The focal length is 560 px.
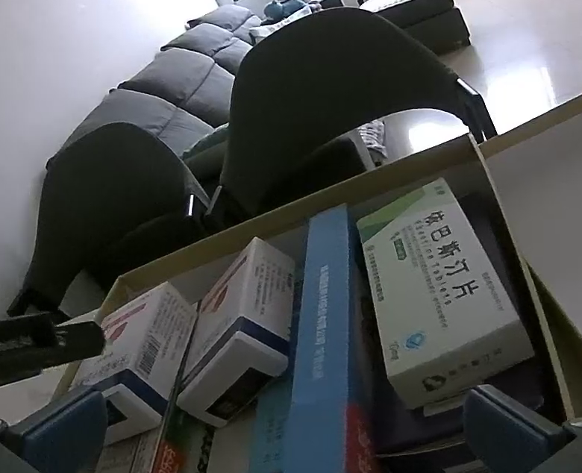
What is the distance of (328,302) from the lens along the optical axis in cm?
23.8

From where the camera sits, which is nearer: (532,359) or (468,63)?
(532,359)

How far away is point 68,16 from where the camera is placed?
1774mm

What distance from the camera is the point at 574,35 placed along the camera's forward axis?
234.3cm

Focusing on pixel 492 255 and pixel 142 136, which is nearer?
pixel 492 255

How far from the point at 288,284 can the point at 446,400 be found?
0.122 metres

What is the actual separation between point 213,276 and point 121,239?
2.618 ft

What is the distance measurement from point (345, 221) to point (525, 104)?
6.715 ft

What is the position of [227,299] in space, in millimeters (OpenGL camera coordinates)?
(-33, -33, -288)

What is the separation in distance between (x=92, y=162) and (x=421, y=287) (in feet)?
3.056

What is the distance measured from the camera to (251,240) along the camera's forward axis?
31.0cm

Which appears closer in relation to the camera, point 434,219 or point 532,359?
point 532,359

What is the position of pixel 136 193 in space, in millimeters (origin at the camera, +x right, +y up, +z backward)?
(-288, 82, -1021)

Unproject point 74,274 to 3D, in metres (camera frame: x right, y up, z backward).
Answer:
(-0.435, -0.075, -1.068)

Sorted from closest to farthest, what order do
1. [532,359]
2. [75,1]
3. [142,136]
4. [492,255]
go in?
[532,359] → [492,255] → [142,136] → [75,1]

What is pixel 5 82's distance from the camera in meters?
1.368

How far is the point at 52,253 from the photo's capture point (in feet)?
3.404

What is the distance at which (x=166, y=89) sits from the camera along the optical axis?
5.827ft

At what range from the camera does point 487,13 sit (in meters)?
3.202

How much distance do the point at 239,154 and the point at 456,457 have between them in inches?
30.28

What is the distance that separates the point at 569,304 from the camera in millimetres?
301

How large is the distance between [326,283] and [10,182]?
4.151 ft

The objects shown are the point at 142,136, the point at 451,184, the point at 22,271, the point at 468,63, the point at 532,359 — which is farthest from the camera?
the point at 468,63
